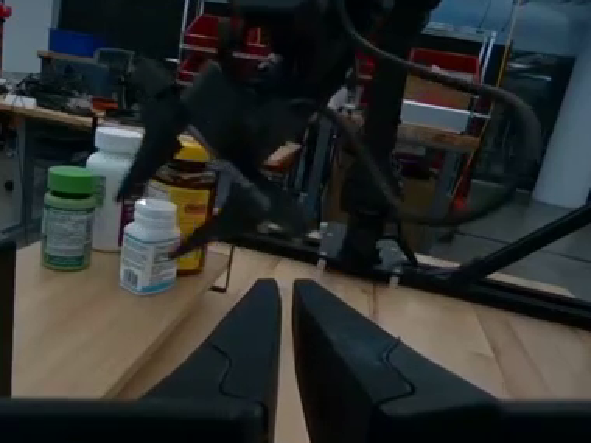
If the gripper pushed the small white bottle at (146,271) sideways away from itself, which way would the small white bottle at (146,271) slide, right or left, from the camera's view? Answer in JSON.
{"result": "left"}
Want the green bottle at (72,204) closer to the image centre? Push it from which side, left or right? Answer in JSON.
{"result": "left"}
